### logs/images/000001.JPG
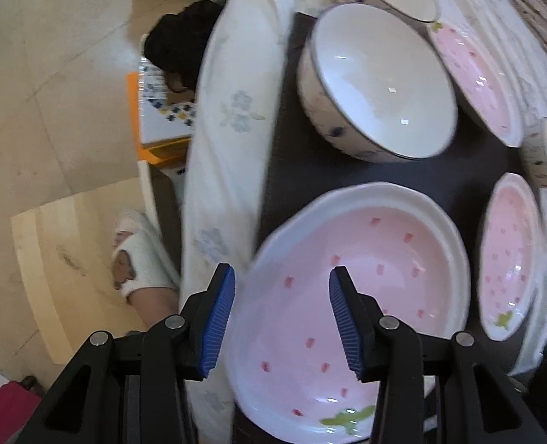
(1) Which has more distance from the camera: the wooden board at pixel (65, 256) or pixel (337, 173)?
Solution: The wooden board at pixel (65, 256) is further.
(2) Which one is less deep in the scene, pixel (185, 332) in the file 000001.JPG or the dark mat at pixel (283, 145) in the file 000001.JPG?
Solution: pixel (185, 332) in the file 000001.JPG
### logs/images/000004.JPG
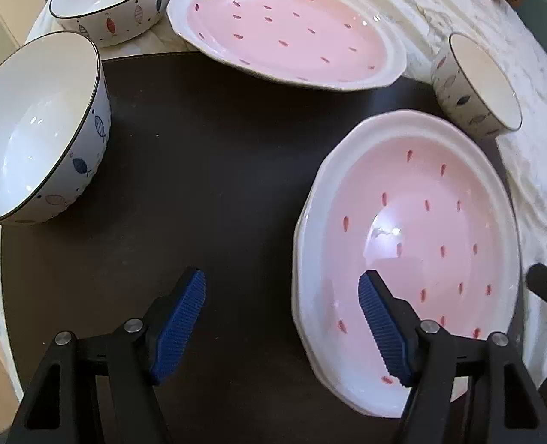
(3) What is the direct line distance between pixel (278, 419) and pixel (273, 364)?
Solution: ~4.3 cm
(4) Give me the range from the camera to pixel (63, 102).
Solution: Roughly 8.3 cm from the viewpoint.
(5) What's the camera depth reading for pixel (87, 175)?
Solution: 11.1 cm, roughly.
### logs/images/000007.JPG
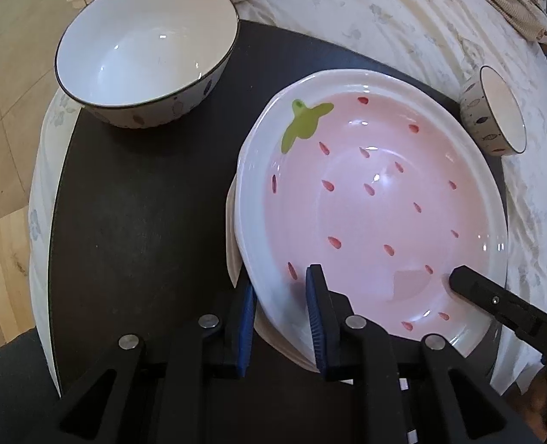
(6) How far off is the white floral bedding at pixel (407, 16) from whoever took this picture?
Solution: About 25.1 cm from the camera.
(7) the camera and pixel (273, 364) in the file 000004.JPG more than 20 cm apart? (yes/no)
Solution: No
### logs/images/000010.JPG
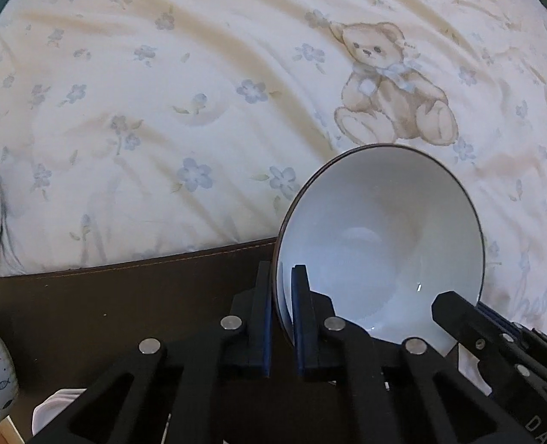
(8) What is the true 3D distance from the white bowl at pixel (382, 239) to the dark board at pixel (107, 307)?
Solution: Somewhere around 18.6 cm.
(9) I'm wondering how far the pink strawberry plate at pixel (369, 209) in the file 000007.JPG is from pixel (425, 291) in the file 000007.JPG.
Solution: ~7.2 cm
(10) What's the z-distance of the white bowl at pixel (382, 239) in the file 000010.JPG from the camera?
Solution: 14.5 cm or so.
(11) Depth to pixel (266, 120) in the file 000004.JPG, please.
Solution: Close to 16.8 cm.
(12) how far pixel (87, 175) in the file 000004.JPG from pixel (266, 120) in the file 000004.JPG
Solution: Roughly 11.7 cm.
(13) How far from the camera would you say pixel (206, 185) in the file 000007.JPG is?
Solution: Close to 17.1 cm.
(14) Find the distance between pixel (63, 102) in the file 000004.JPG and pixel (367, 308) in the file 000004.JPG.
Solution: Approximately 16.2 cm.
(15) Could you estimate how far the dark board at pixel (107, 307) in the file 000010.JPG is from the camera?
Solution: The camera is 15.1 cm from the dark board at pixel (107, 307) in the file 000010.JPG.
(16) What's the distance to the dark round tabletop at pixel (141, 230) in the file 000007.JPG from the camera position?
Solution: Depth: 15.7 cm.
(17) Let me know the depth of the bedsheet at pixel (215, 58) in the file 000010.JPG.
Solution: The depth is 17.2 cm.
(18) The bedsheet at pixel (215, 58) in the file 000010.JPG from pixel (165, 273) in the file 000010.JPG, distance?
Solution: About 16.1 cm, straight-line.
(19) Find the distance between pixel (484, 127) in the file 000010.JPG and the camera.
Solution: The camera is 16.9 cm from pixel (484, 127) in the file 000010.JPG.
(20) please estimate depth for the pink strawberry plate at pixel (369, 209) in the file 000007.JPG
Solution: It's about 16.2 cm away.
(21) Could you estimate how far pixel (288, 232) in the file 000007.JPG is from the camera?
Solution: Looks like 13.7 cm.
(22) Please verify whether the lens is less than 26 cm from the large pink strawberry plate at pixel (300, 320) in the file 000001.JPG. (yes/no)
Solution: Yes
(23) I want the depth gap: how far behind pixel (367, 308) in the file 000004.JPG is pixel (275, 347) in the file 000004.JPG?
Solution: My estimate is 4.5 cm.
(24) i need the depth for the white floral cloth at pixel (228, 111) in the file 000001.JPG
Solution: 17.5 cm or so.
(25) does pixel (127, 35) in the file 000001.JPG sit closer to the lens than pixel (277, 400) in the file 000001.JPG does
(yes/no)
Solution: No
